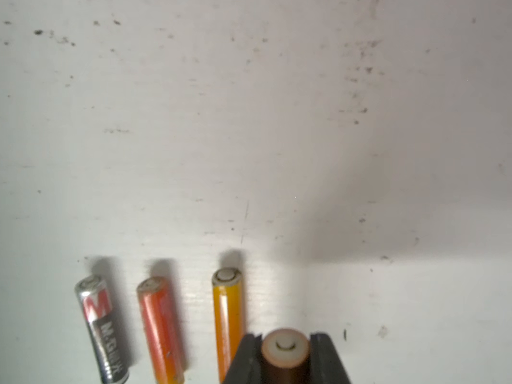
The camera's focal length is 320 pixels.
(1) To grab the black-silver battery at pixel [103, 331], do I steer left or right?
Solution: left
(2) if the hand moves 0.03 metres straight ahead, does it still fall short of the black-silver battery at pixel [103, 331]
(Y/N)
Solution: N
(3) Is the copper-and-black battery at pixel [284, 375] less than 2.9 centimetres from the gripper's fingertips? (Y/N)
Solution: Y
